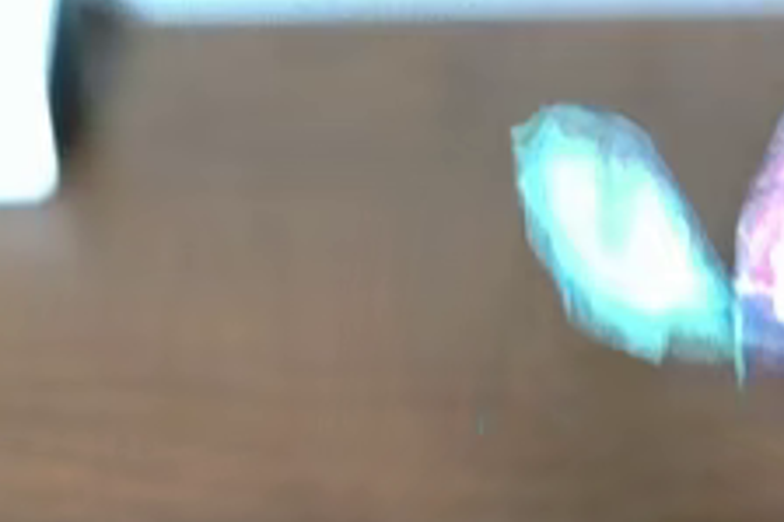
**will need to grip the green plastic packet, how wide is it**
Side to side, the width of the green plastic packet is about 0.056 m.

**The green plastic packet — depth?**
The distance from the camera to the green plastic packet comes out to 0.431 m.

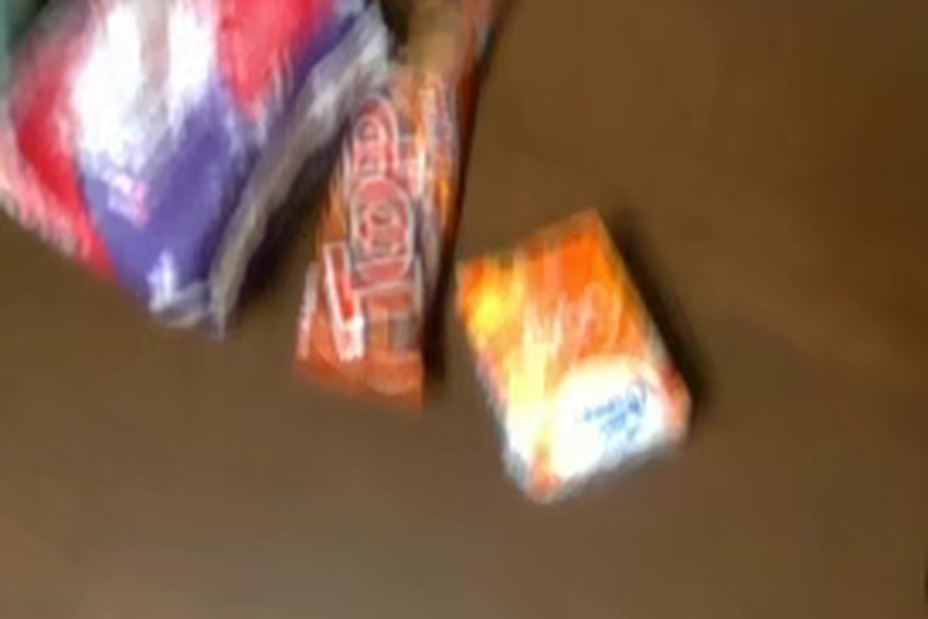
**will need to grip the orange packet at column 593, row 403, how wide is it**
Side to side, the width of the orange packet at column 593, row 403 is about 0.056 m.

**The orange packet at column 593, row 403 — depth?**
The distance from the camera to the orange packet at column 593, row 403 comes out to 0.342 m.

